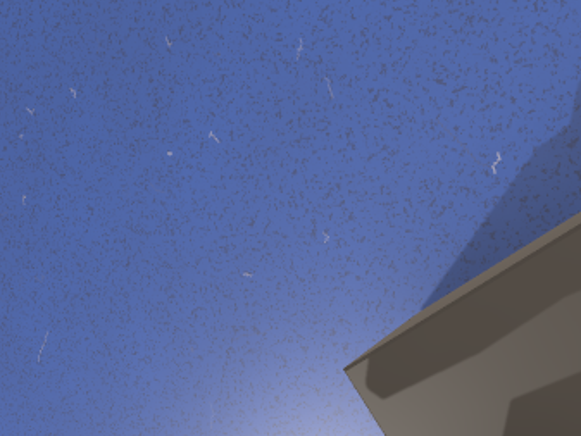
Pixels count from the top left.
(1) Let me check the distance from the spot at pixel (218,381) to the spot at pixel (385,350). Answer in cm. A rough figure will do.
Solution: 11
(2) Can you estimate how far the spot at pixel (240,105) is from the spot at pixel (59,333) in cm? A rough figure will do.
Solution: 13
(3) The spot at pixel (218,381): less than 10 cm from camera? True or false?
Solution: false
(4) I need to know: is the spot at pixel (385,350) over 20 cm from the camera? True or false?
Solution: false
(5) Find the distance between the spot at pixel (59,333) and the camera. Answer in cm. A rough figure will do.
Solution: 25
